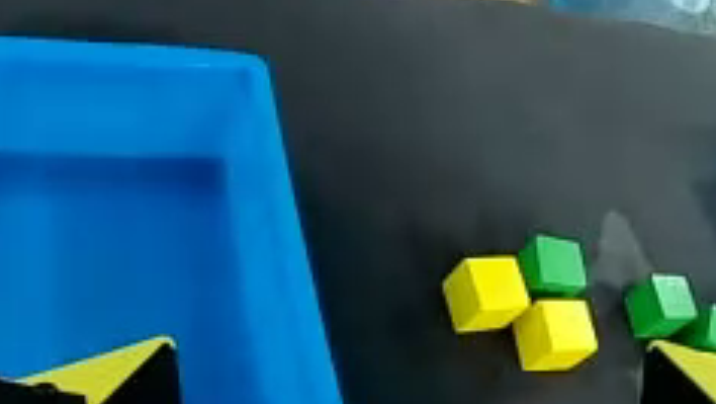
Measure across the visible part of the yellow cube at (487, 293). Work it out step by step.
Actual size ≈ 3.9 cm
Edges: (448, 299), (523, 288)
Apparent size = sqrt((523 - 448)^2 + (299 - 288)^2) = 76 px
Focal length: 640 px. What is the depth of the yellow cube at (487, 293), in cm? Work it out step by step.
Distance from the camera = focal length * actual size / apparent size = 640 * 3.9 / 76 = 32.8 cm
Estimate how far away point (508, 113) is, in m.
0.459
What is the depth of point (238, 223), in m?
0.293
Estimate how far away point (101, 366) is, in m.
0.085
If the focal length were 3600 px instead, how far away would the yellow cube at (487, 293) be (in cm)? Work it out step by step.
Distance from the camera = focal length * actual size / apparent size = 3600 * 3.9 / 76 = 184.7 cm
